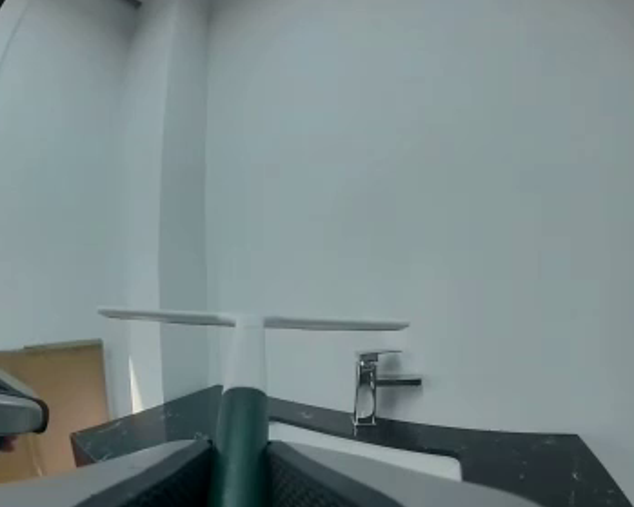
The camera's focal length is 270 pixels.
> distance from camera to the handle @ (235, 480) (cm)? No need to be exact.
It's about 8 centimetres away.
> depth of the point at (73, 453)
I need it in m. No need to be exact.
Somewhere near 0.31 metres.
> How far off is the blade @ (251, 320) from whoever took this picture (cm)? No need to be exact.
Roughly 15 centimetres.
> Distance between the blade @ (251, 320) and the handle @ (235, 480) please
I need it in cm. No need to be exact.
Looks like 9 centimetres.
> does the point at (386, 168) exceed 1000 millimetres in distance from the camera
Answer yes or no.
no
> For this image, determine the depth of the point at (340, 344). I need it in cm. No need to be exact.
About 65 centimetres.
